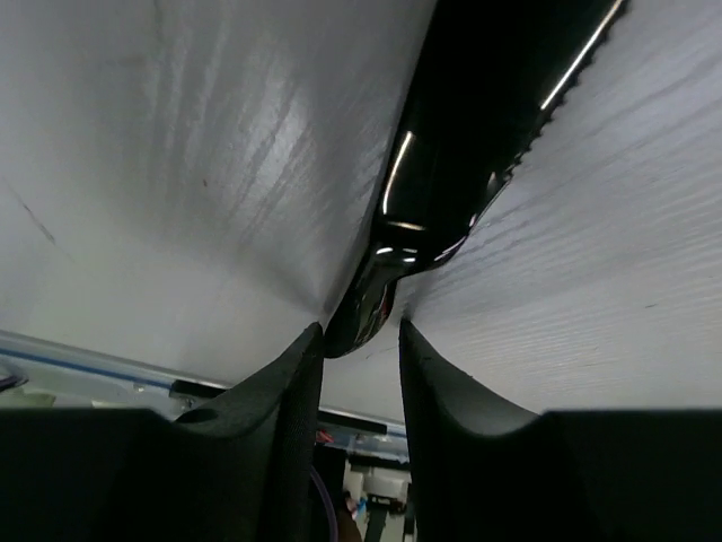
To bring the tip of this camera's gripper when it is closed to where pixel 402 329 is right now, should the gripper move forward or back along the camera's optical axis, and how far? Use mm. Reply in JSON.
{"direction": "back", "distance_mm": 18}

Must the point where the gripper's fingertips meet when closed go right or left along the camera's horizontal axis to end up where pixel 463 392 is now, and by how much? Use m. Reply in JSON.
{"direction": "right", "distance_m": 0.021}

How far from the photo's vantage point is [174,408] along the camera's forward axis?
45.5 centimetres

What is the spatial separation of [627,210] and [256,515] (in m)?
0.078

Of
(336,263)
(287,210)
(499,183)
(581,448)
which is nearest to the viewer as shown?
(581,448)

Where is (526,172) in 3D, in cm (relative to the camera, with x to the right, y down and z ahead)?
(2.6, -1.7, 7.1)

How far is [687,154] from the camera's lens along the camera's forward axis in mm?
63

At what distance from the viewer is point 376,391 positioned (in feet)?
0.915

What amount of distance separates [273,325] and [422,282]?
80 millimetres

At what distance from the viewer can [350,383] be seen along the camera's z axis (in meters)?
0.269

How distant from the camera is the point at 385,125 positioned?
66 millimetres

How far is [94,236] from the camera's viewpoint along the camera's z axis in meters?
0.121

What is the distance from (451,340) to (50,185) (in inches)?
5.01

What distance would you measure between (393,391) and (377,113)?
0.230 metres

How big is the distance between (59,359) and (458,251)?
0.372 meters

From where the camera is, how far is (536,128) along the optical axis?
0.062 m

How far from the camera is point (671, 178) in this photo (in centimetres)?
6.8

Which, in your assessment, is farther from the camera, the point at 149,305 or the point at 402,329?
the point at 149,305

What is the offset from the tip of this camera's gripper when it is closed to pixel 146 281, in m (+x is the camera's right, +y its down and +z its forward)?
(-0.073, -0.015, 0.000)

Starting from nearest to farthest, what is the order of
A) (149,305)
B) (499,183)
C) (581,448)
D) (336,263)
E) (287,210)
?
(581,448) → (499,183) → (287,210) → (336,263) → (149,305)

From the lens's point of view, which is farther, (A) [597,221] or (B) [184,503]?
(A) [597,221]

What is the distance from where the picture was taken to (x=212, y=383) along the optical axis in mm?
351

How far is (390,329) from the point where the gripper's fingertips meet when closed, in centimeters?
1.3

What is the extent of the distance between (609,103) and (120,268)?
0.141 m

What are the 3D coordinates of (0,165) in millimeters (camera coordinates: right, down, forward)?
(-78, -23, 94)

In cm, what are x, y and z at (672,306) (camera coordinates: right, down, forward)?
(7.7, 0.8, 10.9)

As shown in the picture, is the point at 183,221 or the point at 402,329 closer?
the point at 183,221
